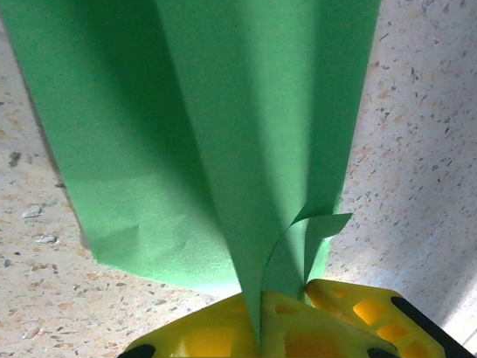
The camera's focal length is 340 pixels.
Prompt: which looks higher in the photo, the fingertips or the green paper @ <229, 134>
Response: the green paper @ <229, 134>

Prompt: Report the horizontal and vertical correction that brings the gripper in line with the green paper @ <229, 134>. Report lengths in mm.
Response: 10 to the left, 40 up

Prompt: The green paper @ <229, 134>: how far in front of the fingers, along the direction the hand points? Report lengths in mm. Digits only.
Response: 31

